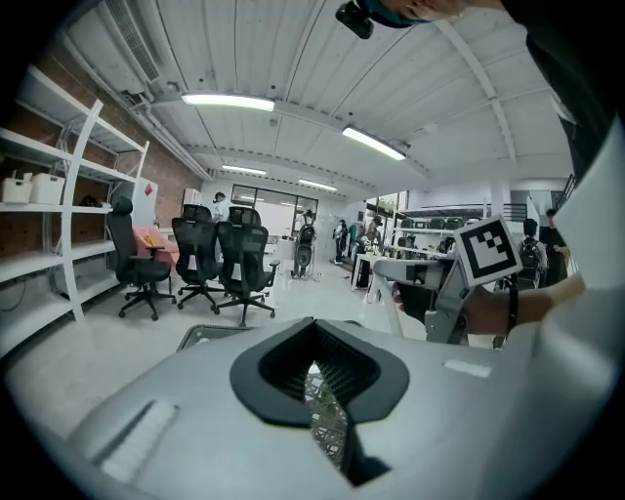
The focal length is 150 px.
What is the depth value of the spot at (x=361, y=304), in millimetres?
Roughly 2277 millimetres

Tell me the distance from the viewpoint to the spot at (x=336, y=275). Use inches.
Roughly 149.5 inches

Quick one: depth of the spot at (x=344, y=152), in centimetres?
Roughly 288.5 centimetres

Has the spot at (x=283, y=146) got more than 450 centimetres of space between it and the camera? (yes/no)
No

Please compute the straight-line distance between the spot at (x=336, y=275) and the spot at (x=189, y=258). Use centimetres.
Roughly 324.0 centimetres

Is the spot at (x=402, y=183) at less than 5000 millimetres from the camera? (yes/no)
Yes

